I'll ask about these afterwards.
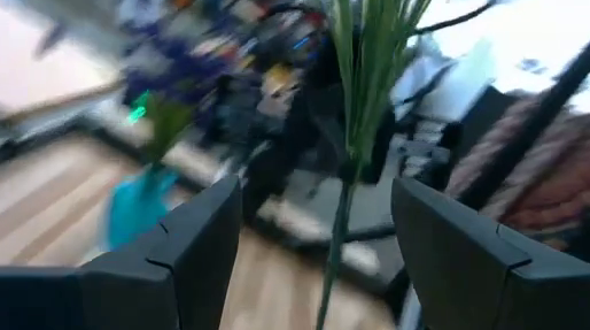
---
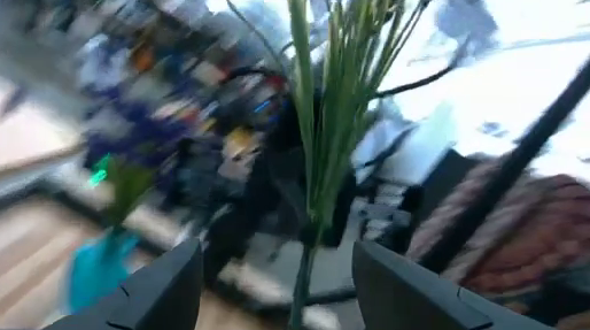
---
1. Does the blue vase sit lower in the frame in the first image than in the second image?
no
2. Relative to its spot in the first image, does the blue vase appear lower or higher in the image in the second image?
lower
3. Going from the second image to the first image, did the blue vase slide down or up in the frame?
up
